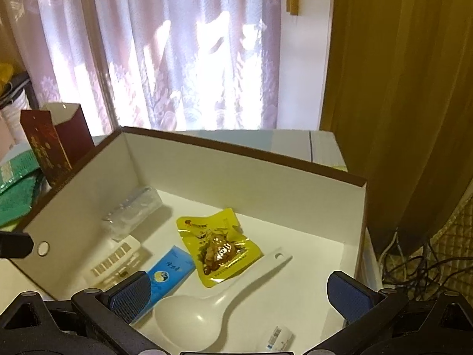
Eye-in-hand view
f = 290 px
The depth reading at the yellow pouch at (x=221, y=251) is 0.346 m.
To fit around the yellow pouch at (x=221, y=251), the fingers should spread 0.068 m.
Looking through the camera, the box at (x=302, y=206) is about 0.348 m away.
